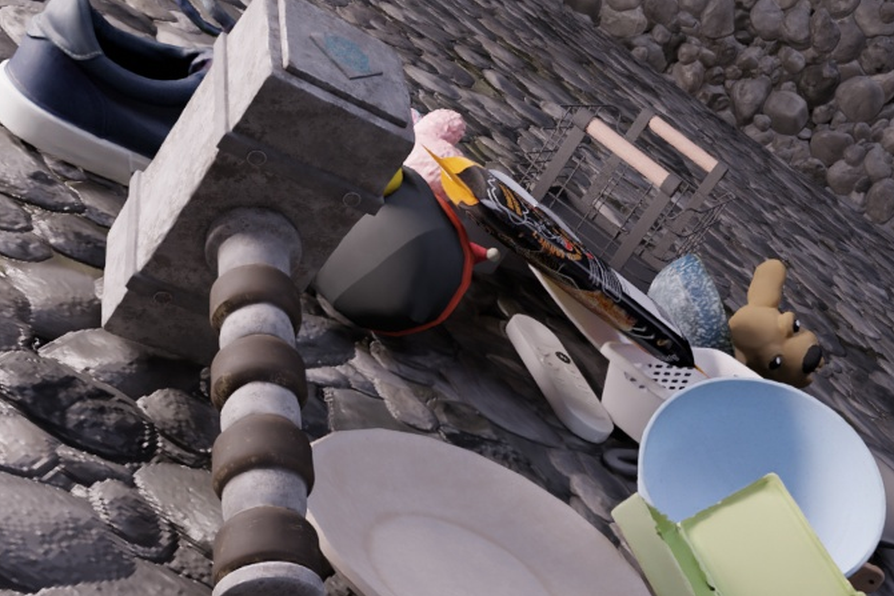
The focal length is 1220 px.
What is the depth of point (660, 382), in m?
0.848
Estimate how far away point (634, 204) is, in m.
1.106
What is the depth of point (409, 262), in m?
0.716
